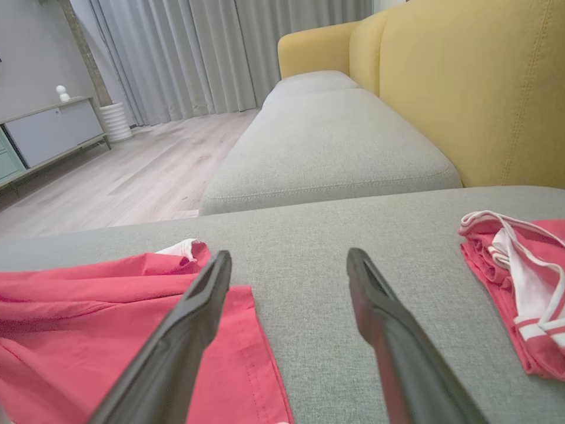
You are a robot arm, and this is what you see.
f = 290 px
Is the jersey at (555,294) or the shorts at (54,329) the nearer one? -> The jersey
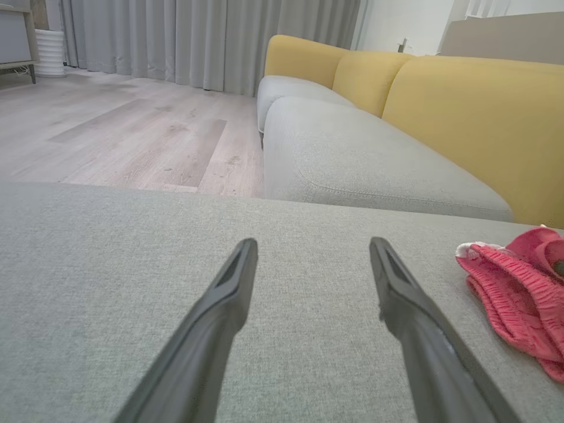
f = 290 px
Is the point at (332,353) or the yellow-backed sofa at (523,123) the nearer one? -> The point at (332,353)
